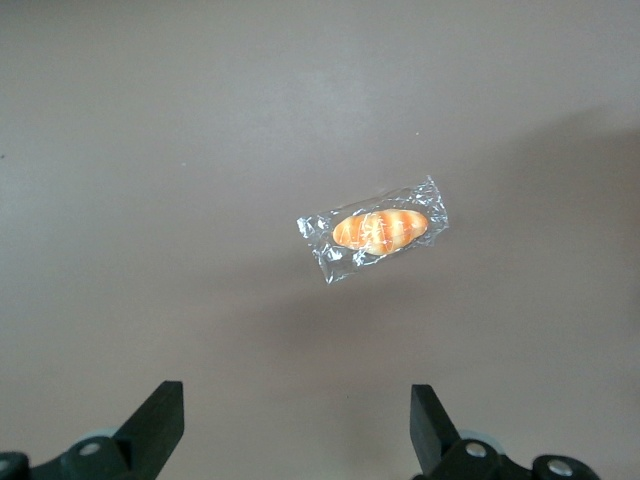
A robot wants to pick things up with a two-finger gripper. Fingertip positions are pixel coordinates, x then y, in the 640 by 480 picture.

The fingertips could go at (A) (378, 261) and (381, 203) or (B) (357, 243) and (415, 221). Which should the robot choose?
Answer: A

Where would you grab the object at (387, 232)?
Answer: [[383, 201], [383, 262]]

